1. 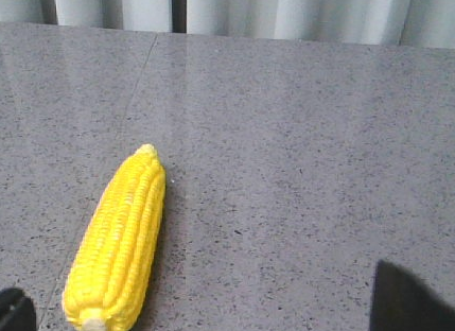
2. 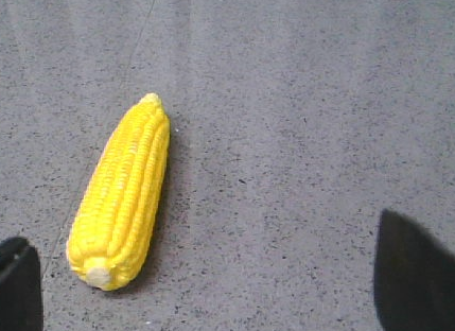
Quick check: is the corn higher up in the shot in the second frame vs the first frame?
yes
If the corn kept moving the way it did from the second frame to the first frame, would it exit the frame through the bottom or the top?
the bottom
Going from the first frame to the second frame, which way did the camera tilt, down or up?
down
